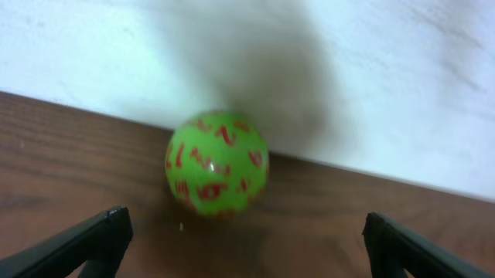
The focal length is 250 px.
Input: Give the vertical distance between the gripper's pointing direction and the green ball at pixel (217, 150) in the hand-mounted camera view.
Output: 0.8 centimeters up in the tool frame.
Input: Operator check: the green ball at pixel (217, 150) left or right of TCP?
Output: The green ball at pixel (217, 150)? left.
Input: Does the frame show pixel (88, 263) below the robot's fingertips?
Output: Yes.
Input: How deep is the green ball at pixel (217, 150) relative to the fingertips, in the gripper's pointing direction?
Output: Still 4.9 centimeters.
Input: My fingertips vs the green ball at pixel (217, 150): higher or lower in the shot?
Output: In the shot, the fingertips appear lower than the green ball at pixel (217, 150).
